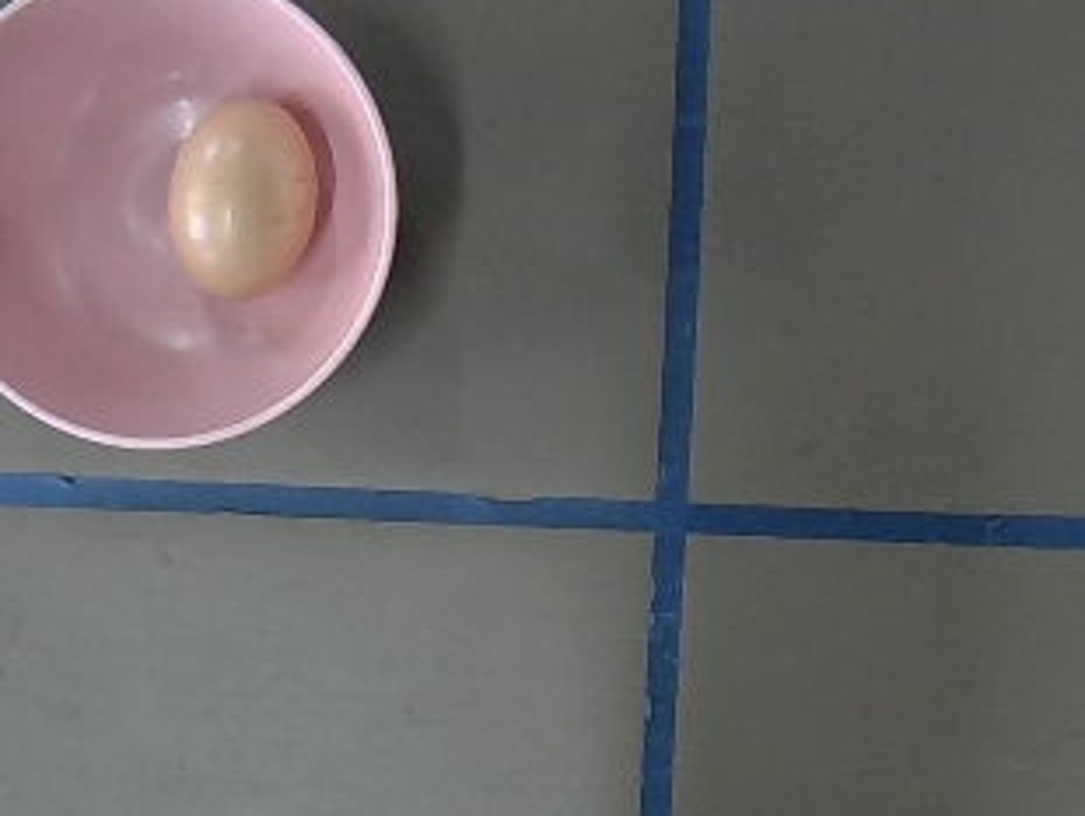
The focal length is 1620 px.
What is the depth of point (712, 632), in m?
0.50
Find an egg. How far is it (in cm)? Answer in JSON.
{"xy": [243, 183], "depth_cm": 45.9}
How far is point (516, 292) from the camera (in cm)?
49.6
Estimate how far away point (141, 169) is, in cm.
48.9
